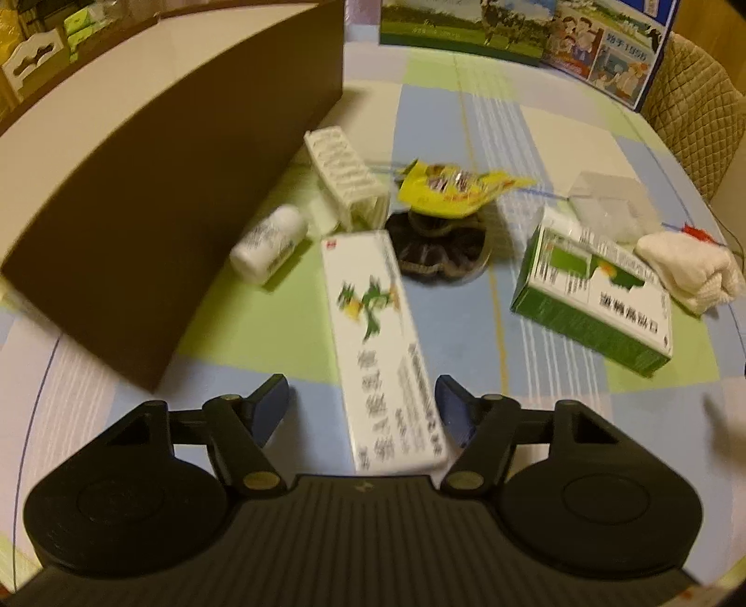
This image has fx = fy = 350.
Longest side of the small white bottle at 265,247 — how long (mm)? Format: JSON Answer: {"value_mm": 51}
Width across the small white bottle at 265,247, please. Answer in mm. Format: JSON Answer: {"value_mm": 26}
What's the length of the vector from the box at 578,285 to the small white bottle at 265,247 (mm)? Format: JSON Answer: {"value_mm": 180}
